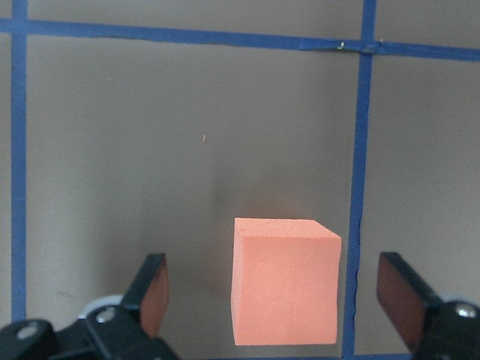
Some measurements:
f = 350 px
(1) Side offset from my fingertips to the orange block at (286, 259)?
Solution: 10 millimetres to the right
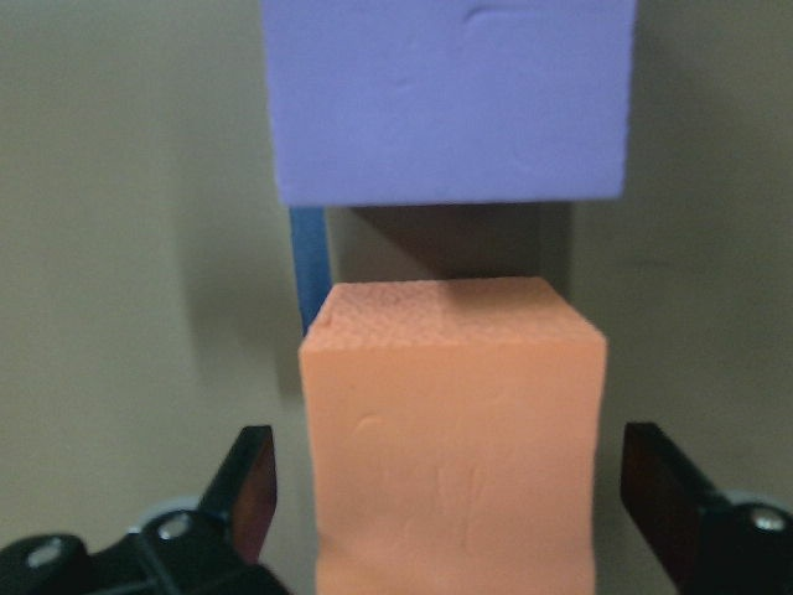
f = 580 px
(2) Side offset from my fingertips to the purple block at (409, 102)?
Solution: 10 millimetres to the left
